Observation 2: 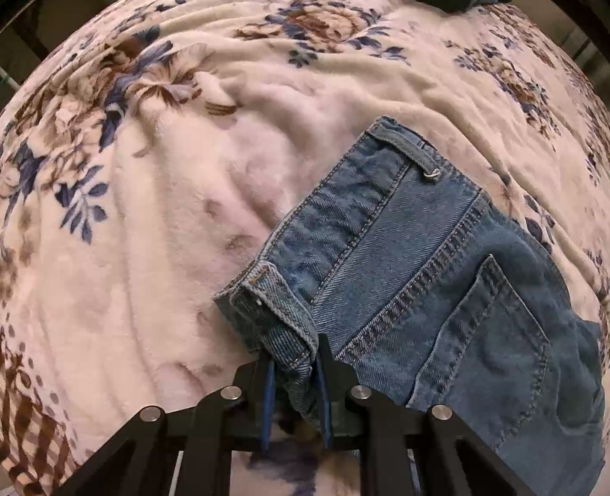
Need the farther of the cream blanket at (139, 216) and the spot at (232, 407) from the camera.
the cream blanket at (139, 216)

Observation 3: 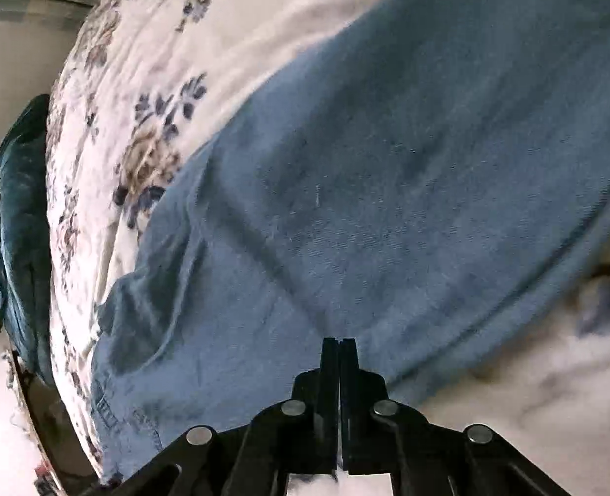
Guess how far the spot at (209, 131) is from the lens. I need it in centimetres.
about 25.0cm

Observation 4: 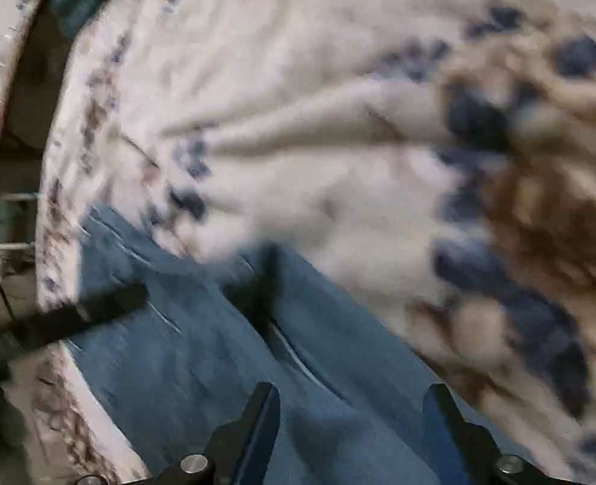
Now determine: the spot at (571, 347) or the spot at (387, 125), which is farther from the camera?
the spot at (387, 125)

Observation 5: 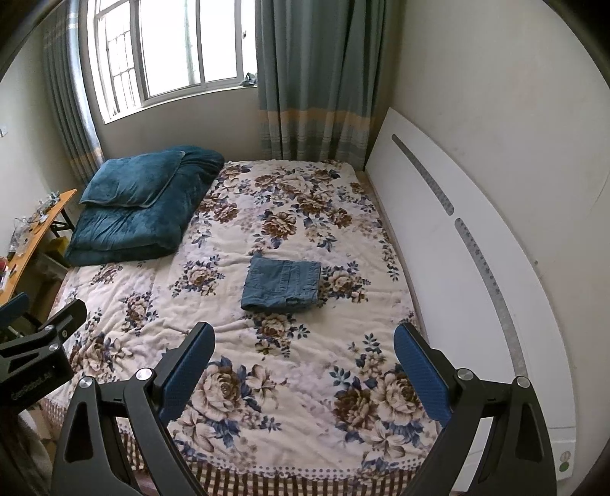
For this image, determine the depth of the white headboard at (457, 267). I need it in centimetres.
about 66.8cm

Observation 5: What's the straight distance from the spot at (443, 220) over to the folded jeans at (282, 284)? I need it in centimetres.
about 65.0cm

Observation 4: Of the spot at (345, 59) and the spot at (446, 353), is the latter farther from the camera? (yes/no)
no

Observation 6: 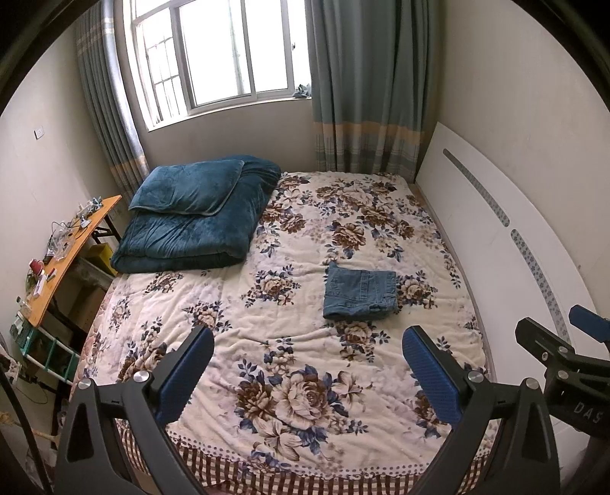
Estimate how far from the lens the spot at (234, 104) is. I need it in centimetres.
about 143.6cm

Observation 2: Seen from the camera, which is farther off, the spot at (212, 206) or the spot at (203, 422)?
the spot at (212, 206)

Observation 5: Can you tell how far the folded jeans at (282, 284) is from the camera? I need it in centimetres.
about 82.8cm

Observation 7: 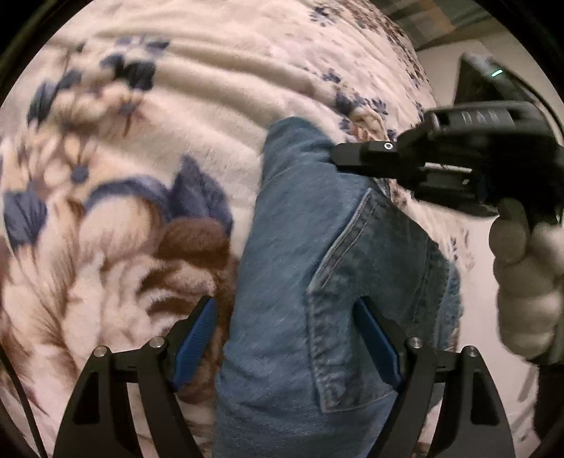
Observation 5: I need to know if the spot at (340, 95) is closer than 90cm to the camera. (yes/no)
no

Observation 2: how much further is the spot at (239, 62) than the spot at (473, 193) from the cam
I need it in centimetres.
about 4.0cm

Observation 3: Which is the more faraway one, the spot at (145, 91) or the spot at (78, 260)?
the spot at (78, 260)

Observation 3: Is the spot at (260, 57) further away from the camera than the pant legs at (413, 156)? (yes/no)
yes

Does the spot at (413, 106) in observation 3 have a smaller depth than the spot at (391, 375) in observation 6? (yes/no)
yes

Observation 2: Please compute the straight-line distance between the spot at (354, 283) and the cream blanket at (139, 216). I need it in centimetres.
about 14.9cm

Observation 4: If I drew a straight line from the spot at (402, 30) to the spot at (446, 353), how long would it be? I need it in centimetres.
about 14.7cm

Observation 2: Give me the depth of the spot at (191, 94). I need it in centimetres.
about 18.7cm

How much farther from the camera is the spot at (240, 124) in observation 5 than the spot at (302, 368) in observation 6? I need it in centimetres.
73.8cm

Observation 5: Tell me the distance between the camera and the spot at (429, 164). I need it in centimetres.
about 84.5cm

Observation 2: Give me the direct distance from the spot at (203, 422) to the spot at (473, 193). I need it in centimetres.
about 20.2cm

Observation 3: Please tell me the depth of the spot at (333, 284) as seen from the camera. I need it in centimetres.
about 16.8cm

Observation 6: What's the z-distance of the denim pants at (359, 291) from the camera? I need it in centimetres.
about 84.2cm

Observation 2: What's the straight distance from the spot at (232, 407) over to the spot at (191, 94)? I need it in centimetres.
about 23.2cm

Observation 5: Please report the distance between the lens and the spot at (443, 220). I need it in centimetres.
about 76.0cm

